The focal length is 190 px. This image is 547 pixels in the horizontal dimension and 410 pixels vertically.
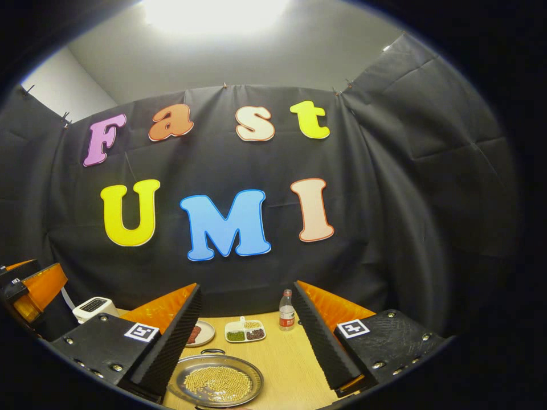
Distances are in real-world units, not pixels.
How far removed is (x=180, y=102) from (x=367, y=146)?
0.98 metres

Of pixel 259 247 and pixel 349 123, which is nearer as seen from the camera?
pixel 259 247

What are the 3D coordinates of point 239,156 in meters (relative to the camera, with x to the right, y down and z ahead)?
(-0.142, -0.237, 0.747)

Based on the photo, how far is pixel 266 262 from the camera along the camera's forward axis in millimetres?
733

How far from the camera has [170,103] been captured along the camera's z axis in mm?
700

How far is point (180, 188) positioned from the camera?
68.1cm

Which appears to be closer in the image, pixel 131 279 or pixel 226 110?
pixel 131 279

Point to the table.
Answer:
[288, 365]

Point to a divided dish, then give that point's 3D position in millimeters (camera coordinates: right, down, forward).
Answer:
(244,330), at (-88, 562, 558)

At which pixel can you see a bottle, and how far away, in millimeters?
(285, 311), 571 millimeters

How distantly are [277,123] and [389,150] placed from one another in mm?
551

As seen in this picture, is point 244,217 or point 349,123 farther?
point 349,123

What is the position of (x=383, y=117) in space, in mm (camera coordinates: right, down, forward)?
(544, -464, 663)

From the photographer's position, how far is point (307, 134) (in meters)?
0.83

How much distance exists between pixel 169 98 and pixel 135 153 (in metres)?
0.40

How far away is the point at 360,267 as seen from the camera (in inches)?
31.89

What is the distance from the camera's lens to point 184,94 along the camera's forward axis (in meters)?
0.72

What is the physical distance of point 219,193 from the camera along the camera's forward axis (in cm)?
71.6

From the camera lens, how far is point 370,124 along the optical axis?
2.431 ft

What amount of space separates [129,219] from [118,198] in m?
0.12
